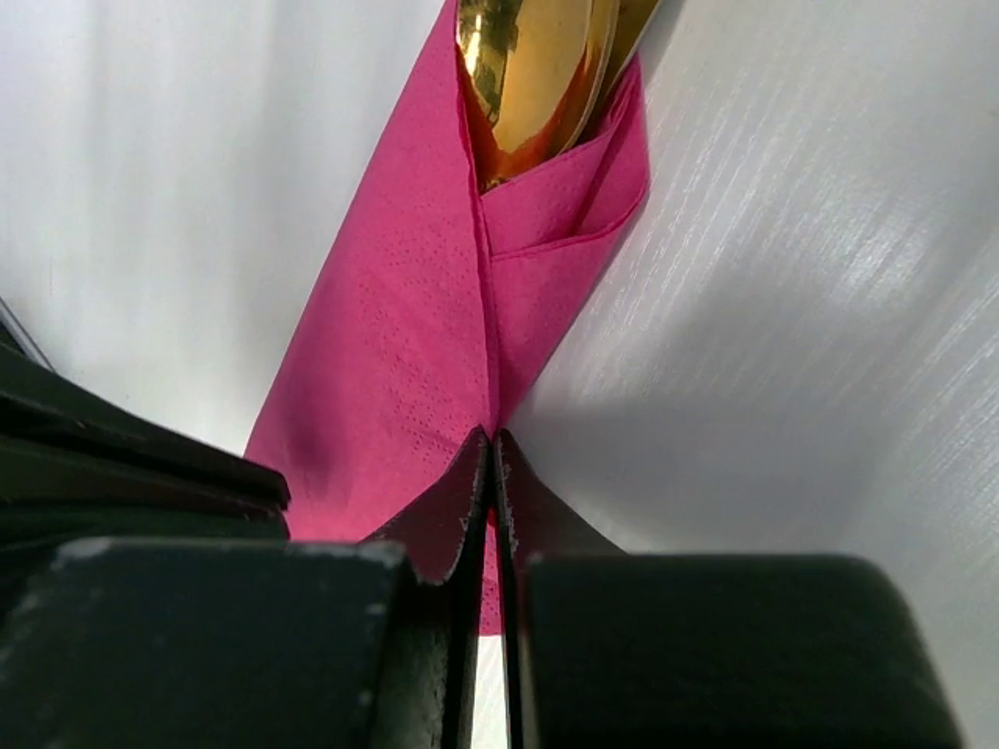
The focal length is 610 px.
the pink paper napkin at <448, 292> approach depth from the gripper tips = 23 millimetres.
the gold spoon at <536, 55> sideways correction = Right by 9 millimetres.
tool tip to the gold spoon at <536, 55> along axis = 41 millimetres.
